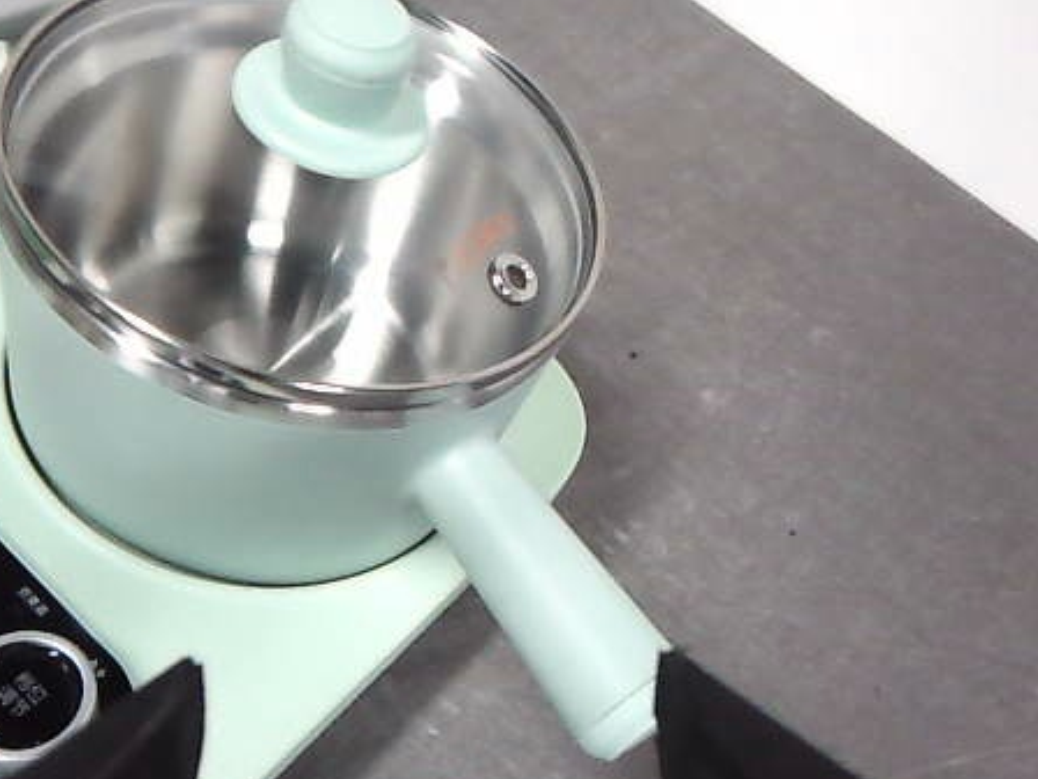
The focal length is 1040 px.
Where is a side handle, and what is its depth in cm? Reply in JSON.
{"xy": [573, 622], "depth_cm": 24.3}
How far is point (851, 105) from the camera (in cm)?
65.7
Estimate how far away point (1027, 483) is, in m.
0.498
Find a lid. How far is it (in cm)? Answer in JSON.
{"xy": [381, 290], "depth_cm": 26.0}
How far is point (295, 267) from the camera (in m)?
0.260
